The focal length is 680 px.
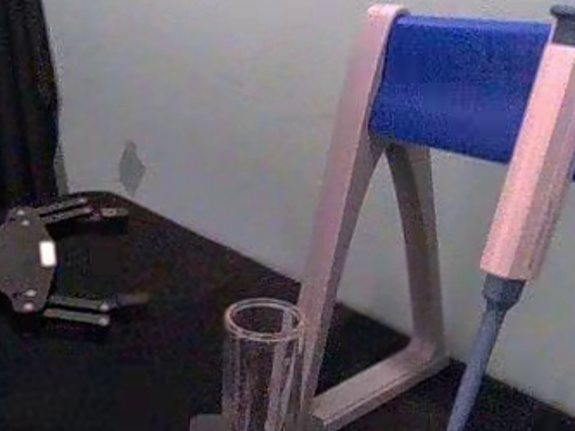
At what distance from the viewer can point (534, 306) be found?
1.627 ft

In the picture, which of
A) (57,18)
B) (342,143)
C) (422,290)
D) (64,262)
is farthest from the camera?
(57,18)

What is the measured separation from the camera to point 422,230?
1.548ft

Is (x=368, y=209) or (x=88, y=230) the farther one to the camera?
(x=368, y=209)

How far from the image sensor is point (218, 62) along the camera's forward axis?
0.70 metres

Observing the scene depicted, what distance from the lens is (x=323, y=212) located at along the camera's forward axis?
41.5cm

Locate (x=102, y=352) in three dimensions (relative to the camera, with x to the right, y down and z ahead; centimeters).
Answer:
(-15.2, 11.3, 54.8)

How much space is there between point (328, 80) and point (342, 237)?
8.82 inches

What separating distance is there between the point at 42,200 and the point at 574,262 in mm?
814

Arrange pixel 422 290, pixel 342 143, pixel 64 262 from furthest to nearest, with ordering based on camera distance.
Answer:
pixel 64 262 > pixel 422 290 > pixel 342 143

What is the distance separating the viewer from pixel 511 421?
1.576 ft

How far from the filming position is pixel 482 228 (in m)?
0.51

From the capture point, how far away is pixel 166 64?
2.515 ft

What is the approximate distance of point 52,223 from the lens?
1.410 ft

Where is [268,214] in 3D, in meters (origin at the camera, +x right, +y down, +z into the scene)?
(-0.021, -0.001, 0.703)

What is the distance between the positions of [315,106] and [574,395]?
310 mm

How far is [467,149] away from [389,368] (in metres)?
0.22

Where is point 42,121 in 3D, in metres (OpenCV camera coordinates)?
(-0.373, -0.143, 1.006)

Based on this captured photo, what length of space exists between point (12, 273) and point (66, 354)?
0.592 feet

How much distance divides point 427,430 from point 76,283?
1.216 feet

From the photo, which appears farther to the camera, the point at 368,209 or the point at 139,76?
the point at 139,76

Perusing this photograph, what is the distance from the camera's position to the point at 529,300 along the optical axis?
0.50m

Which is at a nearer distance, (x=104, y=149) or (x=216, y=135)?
(x=216, y=135)
